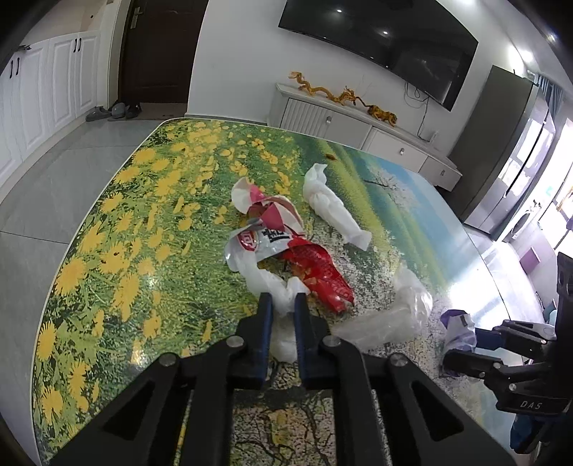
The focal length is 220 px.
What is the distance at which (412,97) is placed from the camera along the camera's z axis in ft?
4.184

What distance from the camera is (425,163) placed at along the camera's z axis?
145.9 centimetres

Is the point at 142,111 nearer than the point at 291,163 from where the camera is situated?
No

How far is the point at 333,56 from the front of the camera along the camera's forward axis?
1062 millimetres

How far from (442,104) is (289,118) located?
4.623ft

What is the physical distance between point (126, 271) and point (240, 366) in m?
0.115

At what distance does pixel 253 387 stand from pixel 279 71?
159.6cm

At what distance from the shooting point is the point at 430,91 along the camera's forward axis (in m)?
1.169

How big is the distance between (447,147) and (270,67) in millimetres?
1857

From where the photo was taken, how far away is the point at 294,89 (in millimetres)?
1132

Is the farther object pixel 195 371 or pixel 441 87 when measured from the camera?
pixel 441 87

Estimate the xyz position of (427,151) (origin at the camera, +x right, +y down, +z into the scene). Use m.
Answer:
(1.151, -0.722, 1.379)

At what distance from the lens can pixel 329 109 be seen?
112.2 cm

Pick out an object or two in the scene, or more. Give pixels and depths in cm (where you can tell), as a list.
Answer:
- dark door (157, 54)
- white low cabinet (361, 130): 124.9 cm
- table (118, 229): 14.5 cm
- wall-mounted television (379, 39)

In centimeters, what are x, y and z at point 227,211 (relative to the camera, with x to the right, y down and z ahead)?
(-5.0, -2.7, 19.0)

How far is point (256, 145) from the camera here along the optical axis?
0.965 feet

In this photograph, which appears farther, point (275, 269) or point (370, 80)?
point (370, 80)

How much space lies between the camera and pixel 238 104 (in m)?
1.307
